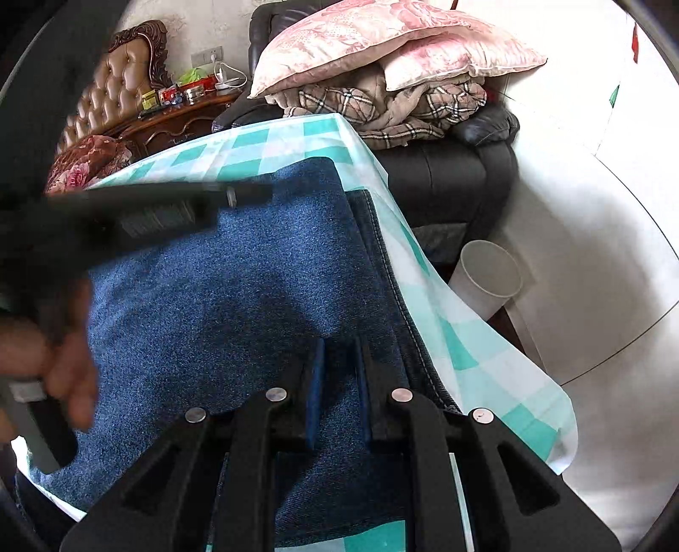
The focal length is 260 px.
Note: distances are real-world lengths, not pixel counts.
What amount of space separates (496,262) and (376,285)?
32.18 inches

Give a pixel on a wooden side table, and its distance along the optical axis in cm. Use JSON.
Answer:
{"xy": [178, 119], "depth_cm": 74.4}

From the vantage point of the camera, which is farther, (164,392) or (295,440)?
(164,392)

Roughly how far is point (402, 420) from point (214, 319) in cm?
11.0

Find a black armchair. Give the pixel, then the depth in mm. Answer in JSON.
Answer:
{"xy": [446, 178], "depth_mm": 609}

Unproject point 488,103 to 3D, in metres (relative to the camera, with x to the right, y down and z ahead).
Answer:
(0.433, -0.525, 0.545)

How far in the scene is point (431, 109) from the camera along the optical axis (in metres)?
0.55

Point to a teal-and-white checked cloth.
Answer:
[467,339]

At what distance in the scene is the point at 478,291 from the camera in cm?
71.4

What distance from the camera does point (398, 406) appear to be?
70 millimetres

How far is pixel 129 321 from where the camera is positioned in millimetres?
126

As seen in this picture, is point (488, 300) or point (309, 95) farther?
point (488, 300)

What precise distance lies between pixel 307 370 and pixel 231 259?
0.317ft

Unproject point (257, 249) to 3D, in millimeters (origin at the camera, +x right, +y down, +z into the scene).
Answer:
(-52, -20, 154)

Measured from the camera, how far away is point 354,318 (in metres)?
0.12

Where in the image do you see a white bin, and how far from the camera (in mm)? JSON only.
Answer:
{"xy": [487, 276], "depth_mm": 787}

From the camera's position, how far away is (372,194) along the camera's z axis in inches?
9.06

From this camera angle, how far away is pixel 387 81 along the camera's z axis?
0.51 m

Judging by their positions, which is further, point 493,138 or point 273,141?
point 493,138

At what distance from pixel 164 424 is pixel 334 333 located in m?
0.10

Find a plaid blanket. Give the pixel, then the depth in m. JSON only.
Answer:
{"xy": [382, 111], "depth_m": 0.555}

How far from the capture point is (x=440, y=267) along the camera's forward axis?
0.87 metres
